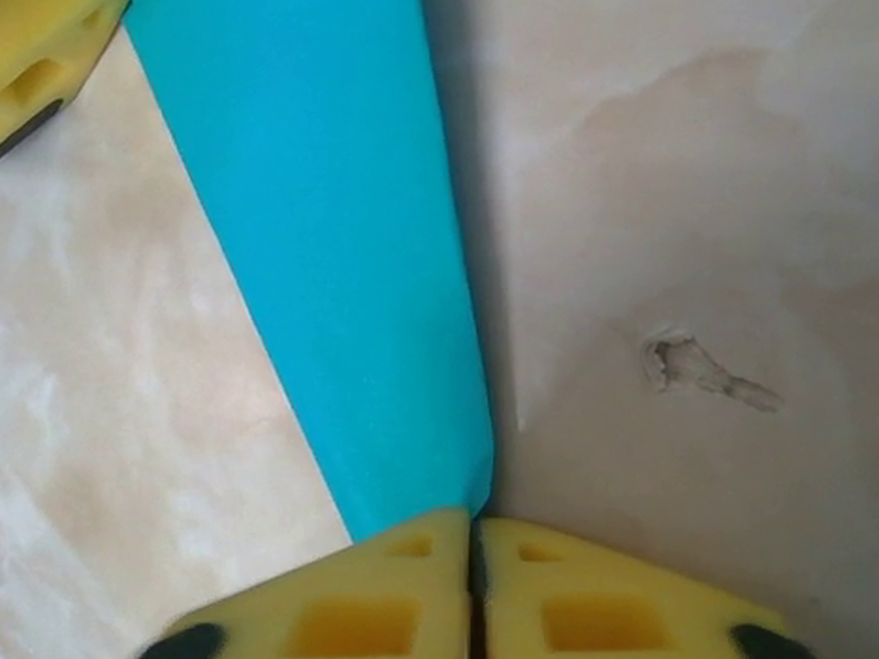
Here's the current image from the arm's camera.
Give the lateral move that would center the gripper on the teal sheet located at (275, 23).

26 millimetres left

What's the remaining forward stroke to the teal sheet?

30 millimetres

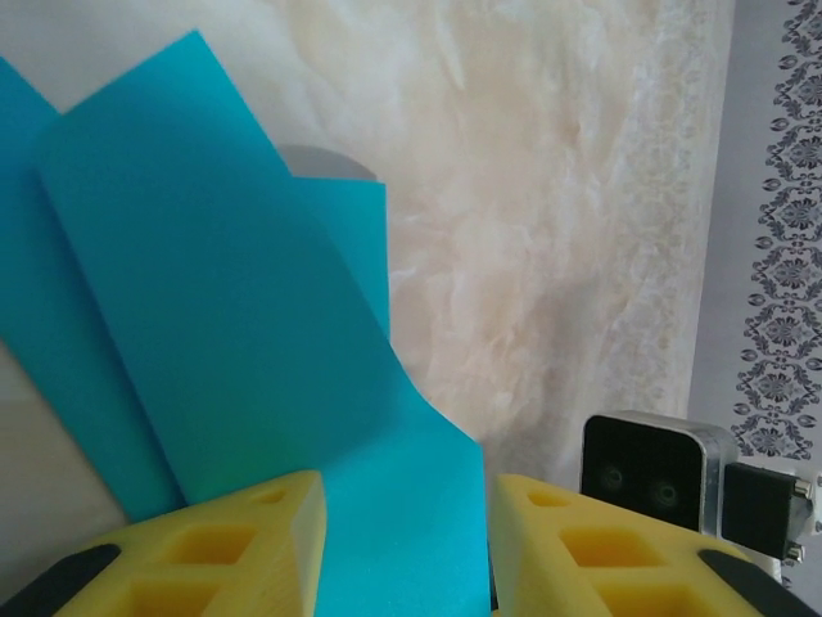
Give the lateral move that would center the gripper on the teal paper sheet located at (263, 366).

23 millimetres left

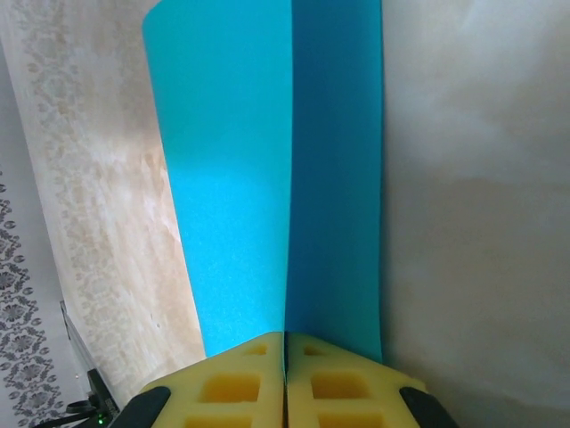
Give the lateral move that would center the gripper on the teal paper sheet located at (268, 86).

5 millimetres left

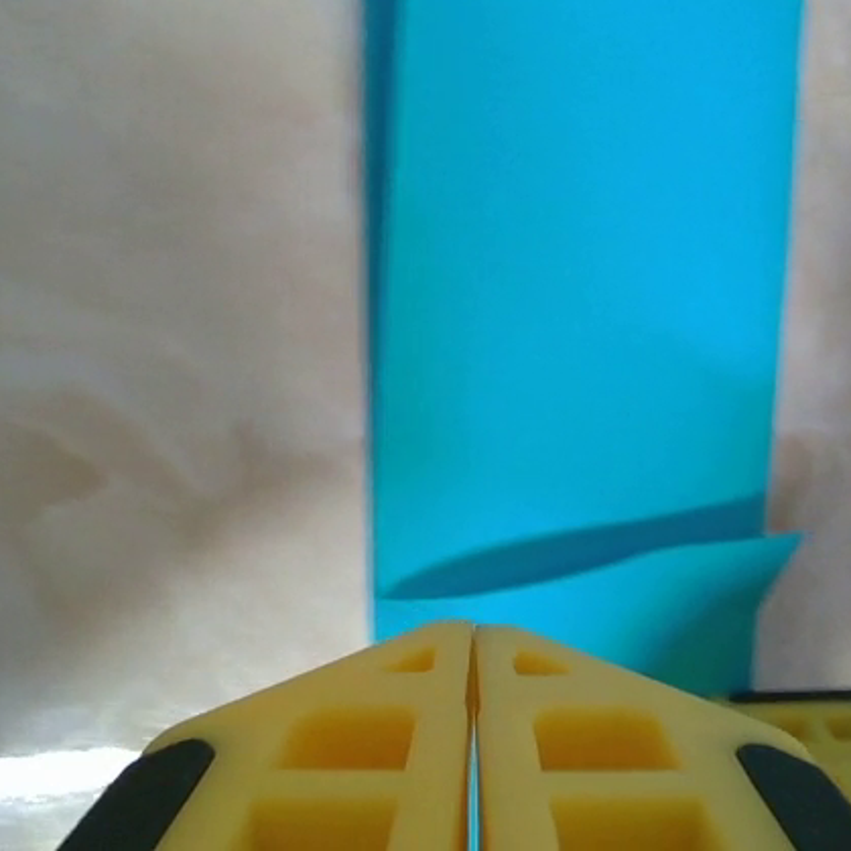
Give the lateral move that would center the gripper on the teal paper sheet located at (579, 70).

16 millimetres right

